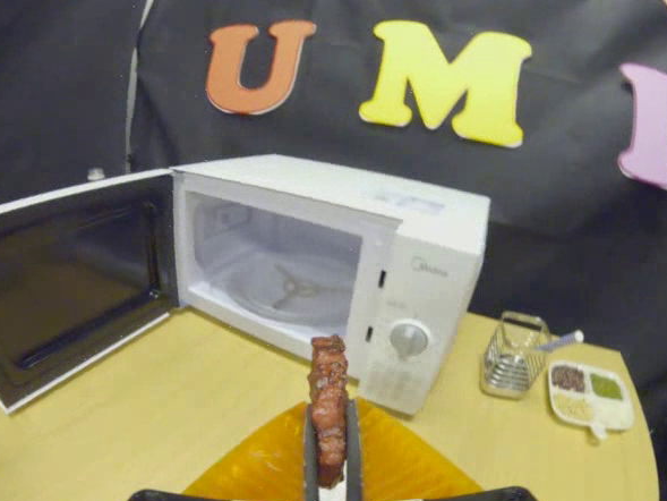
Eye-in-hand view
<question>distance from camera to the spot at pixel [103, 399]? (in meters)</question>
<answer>approx. 0.343 m</answer>
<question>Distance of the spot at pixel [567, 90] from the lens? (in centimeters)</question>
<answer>approx. 60.1 cm</answer>
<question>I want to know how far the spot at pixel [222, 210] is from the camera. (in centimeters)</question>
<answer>approx. 60.6 cm</answer>
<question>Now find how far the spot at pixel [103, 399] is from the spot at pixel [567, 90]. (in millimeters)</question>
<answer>approx. 1025 mm</answer>
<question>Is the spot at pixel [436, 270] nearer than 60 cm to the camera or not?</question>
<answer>yes</answer>
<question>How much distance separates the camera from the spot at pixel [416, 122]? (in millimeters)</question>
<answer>approx. 756 mm</answer>
